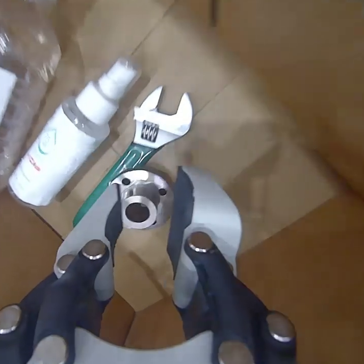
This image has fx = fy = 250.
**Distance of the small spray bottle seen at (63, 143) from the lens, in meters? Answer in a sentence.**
The small spray bottle seen at (63, 143) appears at a camera distance of 0.171 meters.

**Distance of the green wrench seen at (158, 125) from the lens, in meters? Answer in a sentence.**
The green wrench seen at (158, 125) appears at a camera distance of 0.177 meters.

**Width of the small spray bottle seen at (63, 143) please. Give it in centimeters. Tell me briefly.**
The small spray bottle seen at (63, 143) measures 3.6 centimeters across.

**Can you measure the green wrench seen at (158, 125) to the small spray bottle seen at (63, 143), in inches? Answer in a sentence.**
Between the green wrench seen at (158, 125) and the small spray bottle seen at (63, 143), the distance is 2.7 inches.

